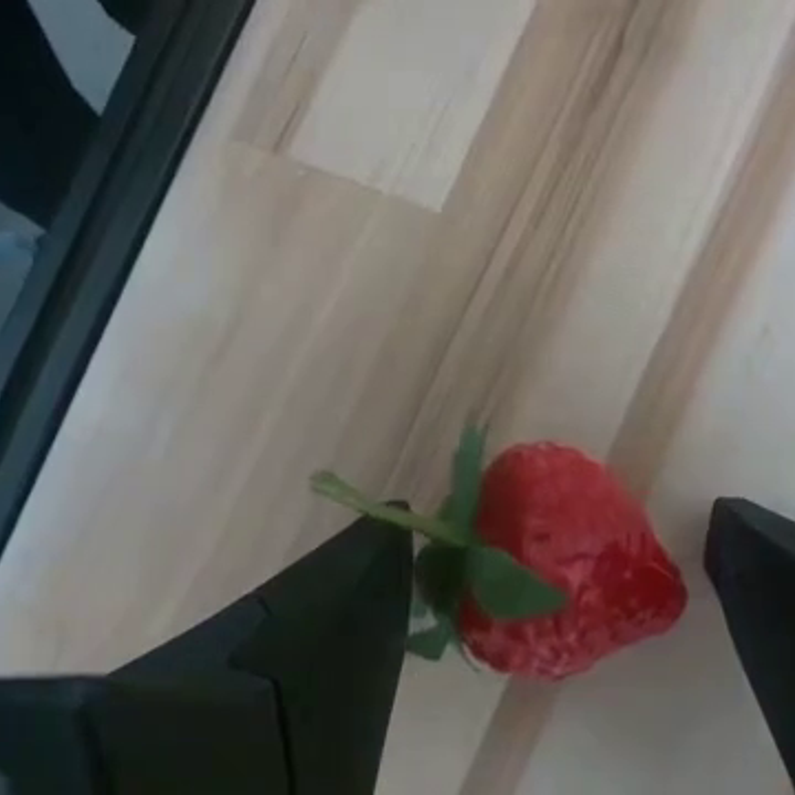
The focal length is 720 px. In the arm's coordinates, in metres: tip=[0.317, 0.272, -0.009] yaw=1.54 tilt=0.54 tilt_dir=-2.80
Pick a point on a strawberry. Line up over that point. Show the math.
Strawberry: at (559, 562)
Where the gripper would land: (568, 524)
Offset right in the image ≈ 0.000 m
Offset up in the image ≈ -0.004 m
Image right, in the arm's axes = (cos(yaw), sin(yaw)) = (cos(1.54), sin(1.54)) = (0.031, 1.000)
Image up, in the arm's axes = (-sin(yaw), cos(yaw)) = (-1.000, 0.031)
Move = offset right × image right + offset up × image up = 0.000 × (0.031, 1.000) + (-0.004) × (-1.000, 0.031) = (0.004, 0.000) m
Goal = tip + move = (0.317, 0.272) + (0.004, 0.000) = (0.321, 0.272) m
Distance to move = √(0.004² + 0.000²) = 0.004 m
Lined up before the move (within 0.02 m)? 0.004 < 0.02, so yes
